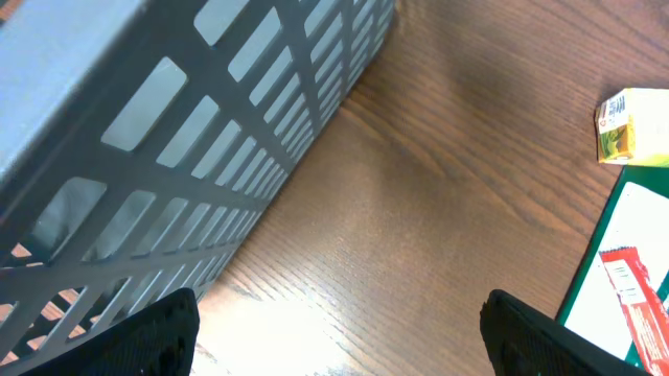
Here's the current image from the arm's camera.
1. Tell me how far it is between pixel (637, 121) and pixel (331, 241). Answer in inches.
10.6 in
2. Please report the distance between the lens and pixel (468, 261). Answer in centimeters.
29.7 cm
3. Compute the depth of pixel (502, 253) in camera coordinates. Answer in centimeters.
29.6 cm
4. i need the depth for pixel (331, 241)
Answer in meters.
0.309 m
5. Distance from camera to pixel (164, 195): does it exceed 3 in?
yep
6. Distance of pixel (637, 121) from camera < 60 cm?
yep
